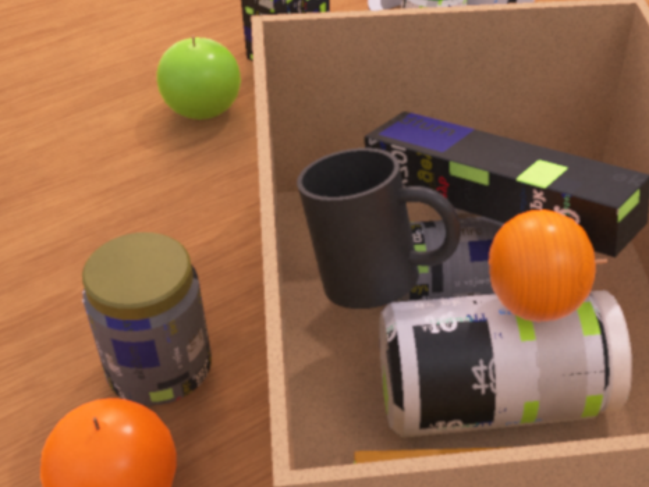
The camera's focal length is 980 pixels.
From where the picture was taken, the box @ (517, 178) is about 633 mm away.
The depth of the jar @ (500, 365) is 603 mm.
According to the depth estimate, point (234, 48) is 1010 mm from the camera.
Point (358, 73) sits 763 mm from the camera.
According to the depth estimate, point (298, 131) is 798 mm from the camera.
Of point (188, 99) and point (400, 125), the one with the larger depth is point (188, 99).
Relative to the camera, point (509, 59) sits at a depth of 764 mm.
